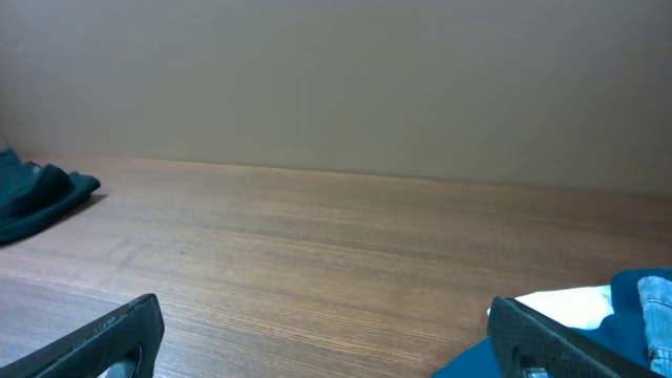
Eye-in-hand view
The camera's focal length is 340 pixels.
Work out how much the end effector should move sideways and vertically to point at the navy cloth at column 620, row 335.
Move 228 millimeters right and 147 millimeters down.

Tool tip moves 300 millimeters along its heading. Still short of the denim at column 654, row 287 afterwards? (yes/no)
No

I need to line up with the denim at column 654, row 287. How far sideways?
It's 282 millimeters right.

I want to know how far the navy cloth at column 620, row 335 is from the camera.
269 millimeters.

